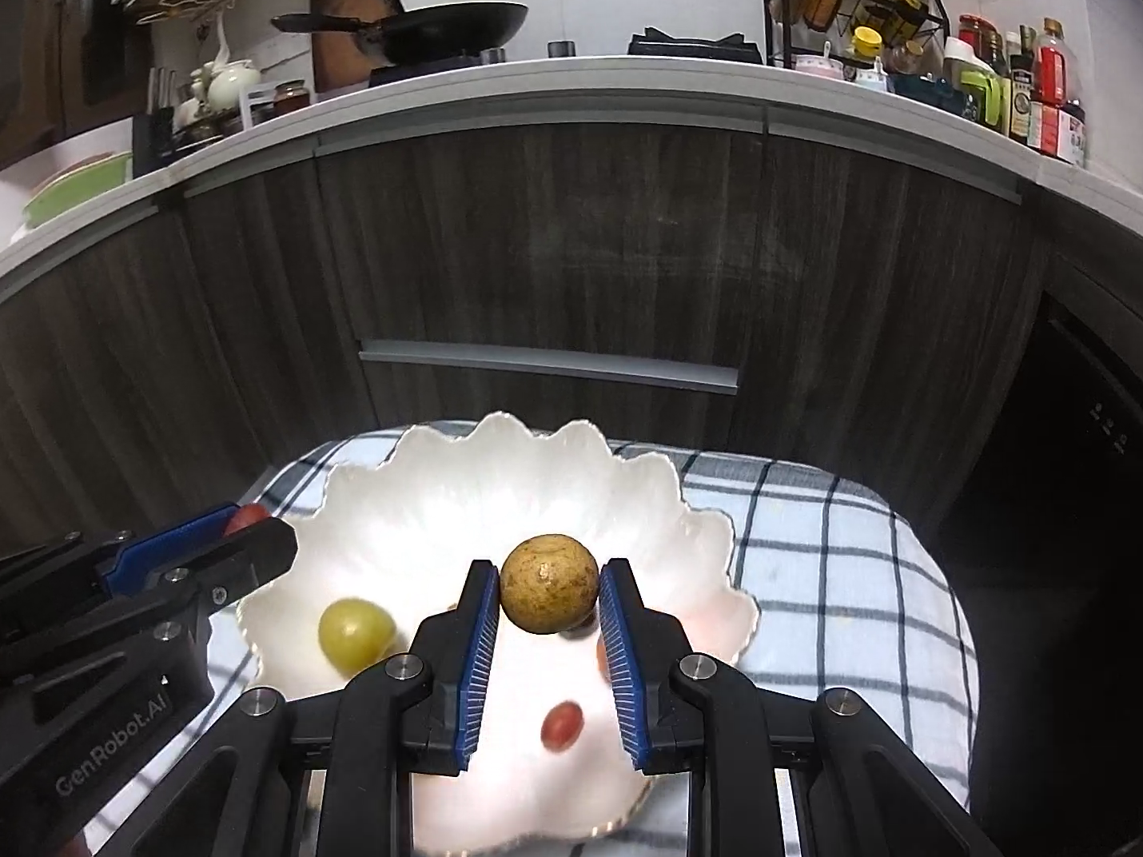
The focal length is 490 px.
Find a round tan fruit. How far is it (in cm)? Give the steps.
Location: (551, 587)
Edges: (549, 534), (549, 634)
Size in pixels = 634 - 534 = 100 px
Physical size ~ 2.5 cm
Distance = focal length * physical size / size in pixels = 490 * 2.5 / 100 = 12.2 cm
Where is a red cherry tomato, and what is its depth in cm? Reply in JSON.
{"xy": [563, 724], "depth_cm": 22.6}
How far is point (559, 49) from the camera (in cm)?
49.2
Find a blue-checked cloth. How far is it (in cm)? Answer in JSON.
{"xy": [822, 571], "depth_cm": 30.4}
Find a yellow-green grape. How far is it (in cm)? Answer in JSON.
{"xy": [356, 632], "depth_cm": 24.3}
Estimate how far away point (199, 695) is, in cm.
6.7
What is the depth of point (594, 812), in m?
0.165
